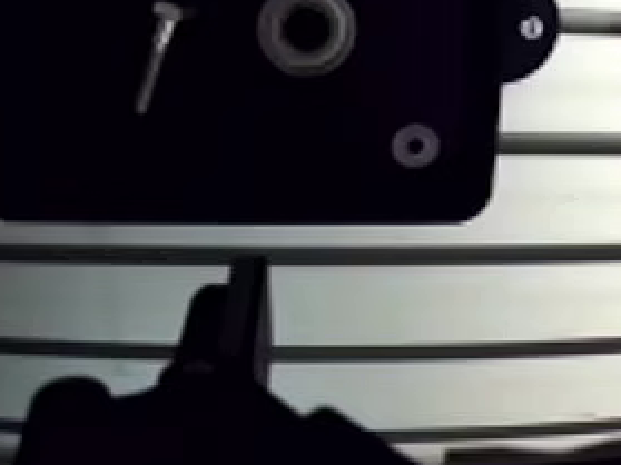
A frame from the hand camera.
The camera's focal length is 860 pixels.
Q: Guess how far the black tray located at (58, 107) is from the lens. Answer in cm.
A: The black tray located at (58, 107) sits about 30.7 cm away.
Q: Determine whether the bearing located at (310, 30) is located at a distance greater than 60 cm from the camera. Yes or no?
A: No.
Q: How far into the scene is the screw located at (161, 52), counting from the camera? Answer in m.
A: Around 0.294 m.
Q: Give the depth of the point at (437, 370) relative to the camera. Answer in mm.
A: The camera is 380 mm from the point at (437, 370).
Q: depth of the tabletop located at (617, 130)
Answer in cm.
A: It's about 32.4 cm away.
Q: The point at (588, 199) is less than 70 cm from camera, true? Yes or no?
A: Yes.
